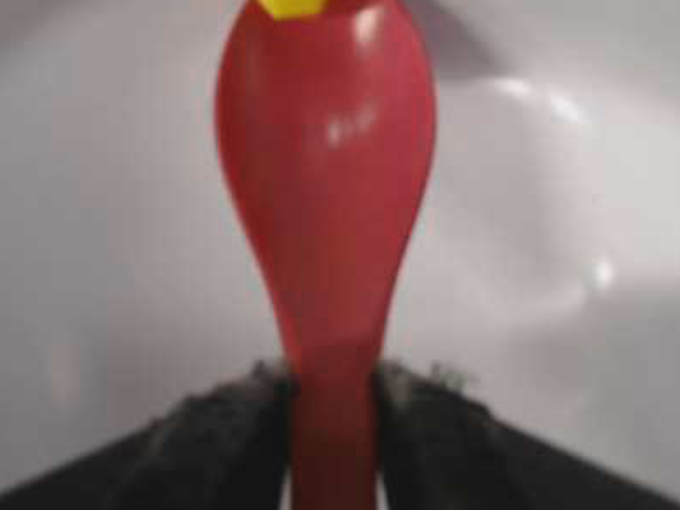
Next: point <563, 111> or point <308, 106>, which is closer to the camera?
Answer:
Point <308, 106>.
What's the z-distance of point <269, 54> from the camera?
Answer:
18.7 centimeters.
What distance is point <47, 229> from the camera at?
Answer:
21.5 centimeters.
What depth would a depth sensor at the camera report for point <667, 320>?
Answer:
20.8 centimeters.
